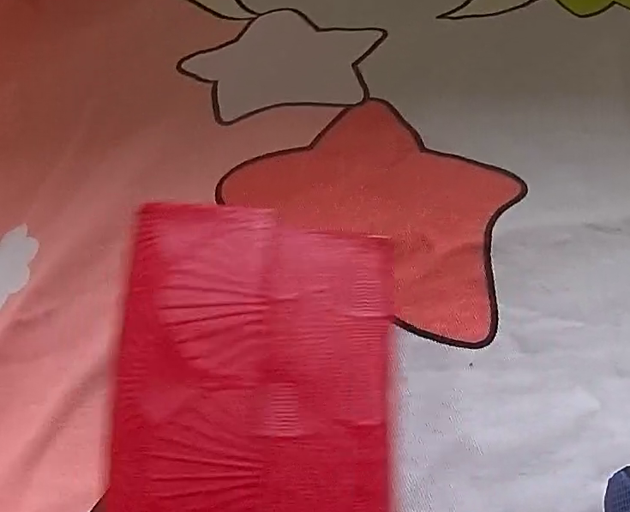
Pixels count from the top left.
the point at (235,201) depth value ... 15 centimetres
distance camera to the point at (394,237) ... 14 centimetres
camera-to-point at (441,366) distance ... 12 centimetres
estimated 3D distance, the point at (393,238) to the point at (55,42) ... 16 centimetres
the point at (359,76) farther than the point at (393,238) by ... 3 centimetres
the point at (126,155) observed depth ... 16 centimetres
